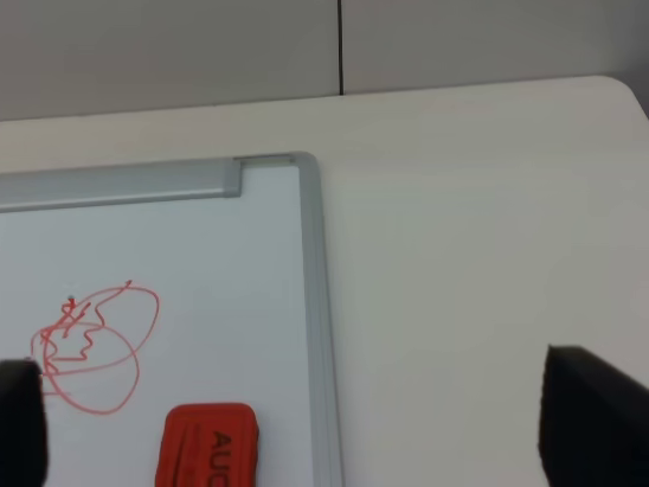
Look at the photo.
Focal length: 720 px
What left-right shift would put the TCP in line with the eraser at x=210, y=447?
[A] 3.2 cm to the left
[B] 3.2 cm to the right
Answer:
A
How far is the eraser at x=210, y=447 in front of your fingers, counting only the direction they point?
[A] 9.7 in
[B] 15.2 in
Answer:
A
